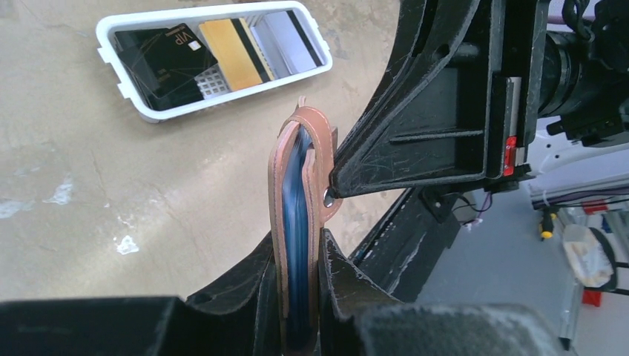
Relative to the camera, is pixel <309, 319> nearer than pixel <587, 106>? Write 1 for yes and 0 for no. 1
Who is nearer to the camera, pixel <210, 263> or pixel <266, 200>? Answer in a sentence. Comparing pixel <210, 263> with pixel <266, 200>, the nearer to the camera is pixel <210, 263>.
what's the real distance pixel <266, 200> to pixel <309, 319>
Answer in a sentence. In the real scene, pixel <266, 200> and pixel <309, 319> are separated by 29.5 cm, point to point.
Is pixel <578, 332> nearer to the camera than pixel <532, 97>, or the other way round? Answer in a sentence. Looking at pixel <532, 97> and pixel <578, 332>, what sits nearer the lens is pixel <532, 97>.
